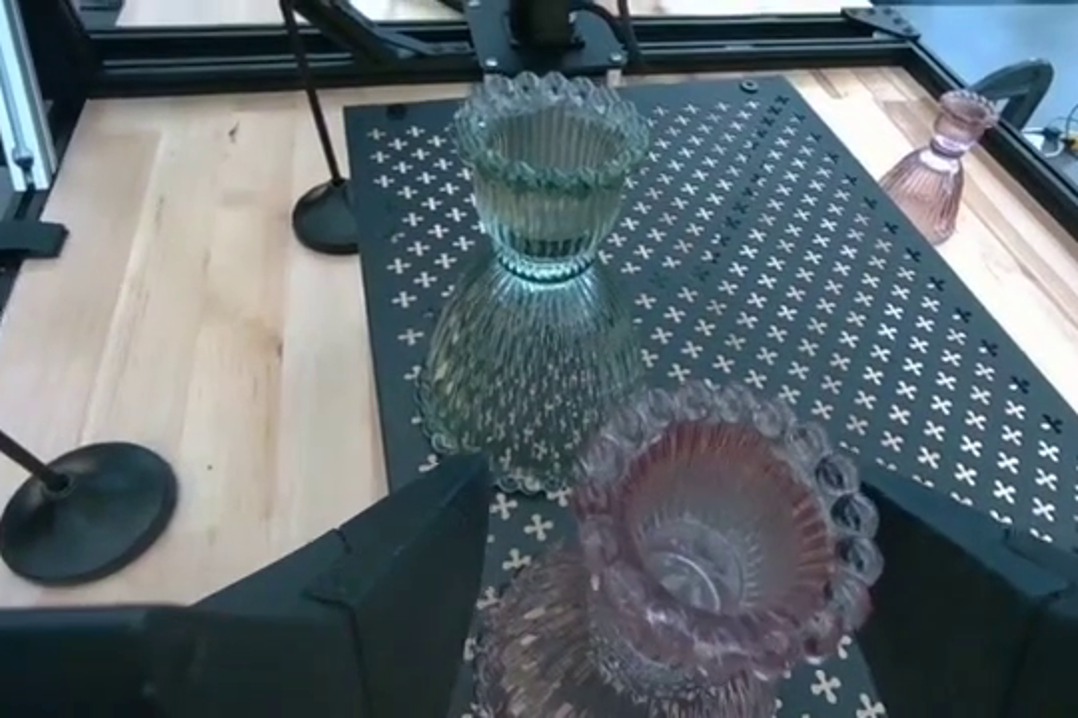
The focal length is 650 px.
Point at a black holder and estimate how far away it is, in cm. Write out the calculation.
Pixel: (88, 511)
Endpoints: (38, 583), (70, 451)
Size in pixels = sqrt((70 - 38)^2 + (583 - 451)^2) = 136 px
Real size ≈ 6.0 cm
Distance = focal length * real size / size in pixels = 650 * 6.0 / 136 = 28.7 cm
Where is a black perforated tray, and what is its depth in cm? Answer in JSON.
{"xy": [803, 302], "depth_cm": 23.4}
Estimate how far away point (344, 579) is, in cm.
6.2
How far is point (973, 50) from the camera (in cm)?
260.2
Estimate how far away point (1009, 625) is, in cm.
6.3
